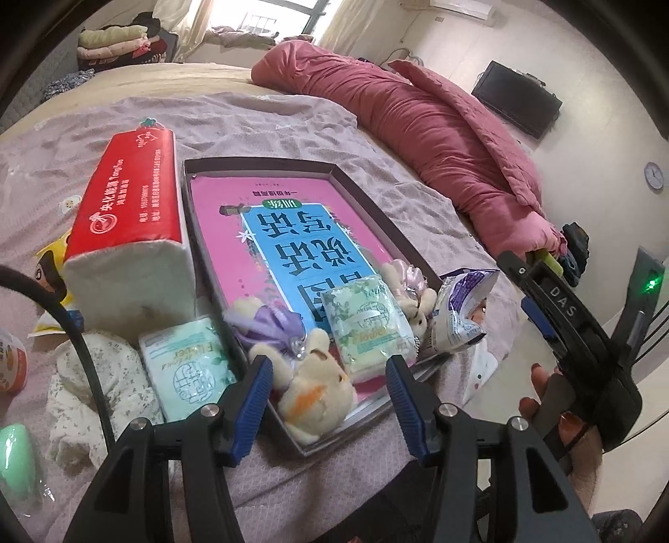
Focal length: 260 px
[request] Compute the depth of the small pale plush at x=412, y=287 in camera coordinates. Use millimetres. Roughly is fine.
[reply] About 242 mm.
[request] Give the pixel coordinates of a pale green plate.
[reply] I can't find the pale green plate in this picture.
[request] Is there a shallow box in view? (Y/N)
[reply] Y
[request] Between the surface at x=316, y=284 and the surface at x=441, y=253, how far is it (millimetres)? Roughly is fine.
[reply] About 230 mm, straight-line.
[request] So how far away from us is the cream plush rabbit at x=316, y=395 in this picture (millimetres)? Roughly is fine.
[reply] The camera is 130 mm from the cream plush rabbit at x=316, y=395.
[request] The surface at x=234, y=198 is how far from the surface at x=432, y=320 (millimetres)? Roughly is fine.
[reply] I'd say 243 mm.
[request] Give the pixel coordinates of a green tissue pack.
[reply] x=368, y=323
